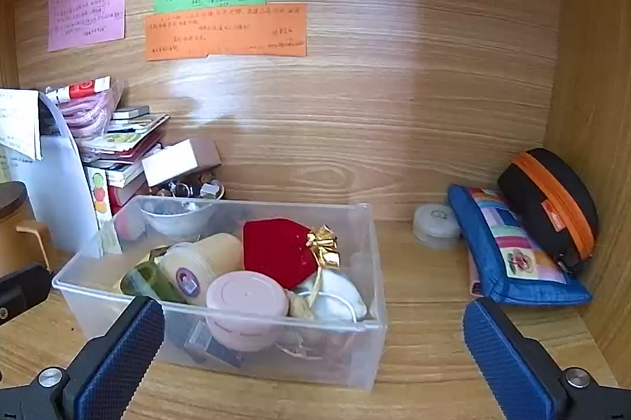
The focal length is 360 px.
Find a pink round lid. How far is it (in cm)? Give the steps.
Pixel: (254, 293)
Opposite edges: (208, 288), (287, 296)
Span in pixels = √((287 − 208)² + (296 − 288)²) = 79 px
Real span ≈ 5.9 cm
Depth = focal length × real span ÷ span in pixels = 360 × 5.9 ÷ 79 = 26.9 cm
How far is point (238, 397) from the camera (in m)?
0.24
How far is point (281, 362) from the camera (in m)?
0.24
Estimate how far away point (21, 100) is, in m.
0.26
